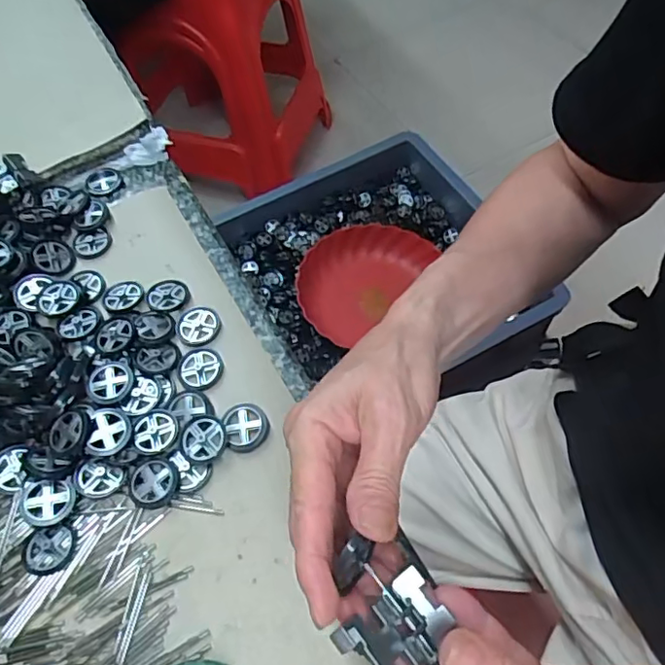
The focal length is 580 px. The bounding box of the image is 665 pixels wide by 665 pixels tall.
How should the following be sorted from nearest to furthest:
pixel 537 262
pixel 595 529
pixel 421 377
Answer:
pixel 421 377, pixel 537 262, pixel 595 529

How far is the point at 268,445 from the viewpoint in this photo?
0.326 meters

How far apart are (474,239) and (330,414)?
152 millimetres

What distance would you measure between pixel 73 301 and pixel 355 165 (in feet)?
2.220

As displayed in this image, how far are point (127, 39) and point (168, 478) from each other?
1.025 m

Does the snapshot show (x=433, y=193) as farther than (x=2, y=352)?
Yes

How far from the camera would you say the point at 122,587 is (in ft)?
0.963

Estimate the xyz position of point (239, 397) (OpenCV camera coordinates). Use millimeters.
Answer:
(-55, 38, 341)

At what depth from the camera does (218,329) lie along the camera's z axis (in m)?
0.369

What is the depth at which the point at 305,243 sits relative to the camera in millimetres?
944

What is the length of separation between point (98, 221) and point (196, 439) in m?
0.192

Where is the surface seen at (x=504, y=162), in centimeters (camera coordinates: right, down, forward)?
(42.9, -42.4, 144.9)

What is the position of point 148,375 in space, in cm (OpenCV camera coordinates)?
(-11.2, 2.6, 35.1)

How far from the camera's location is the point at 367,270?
921 mm

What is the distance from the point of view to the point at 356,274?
914mm

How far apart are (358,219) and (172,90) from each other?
74.5cm

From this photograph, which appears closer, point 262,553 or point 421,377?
point 421,377

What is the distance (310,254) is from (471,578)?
1.778 ft

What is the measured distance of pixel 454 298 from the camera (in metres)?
0.305

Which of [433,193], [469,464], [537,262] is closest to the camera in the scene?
[537,262]

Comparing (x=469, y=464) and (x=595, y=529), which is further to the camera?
(x=469, y=464)

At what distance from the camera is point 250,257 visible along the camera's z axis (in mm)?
921

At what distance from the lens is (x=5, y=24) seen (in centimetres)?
68.2
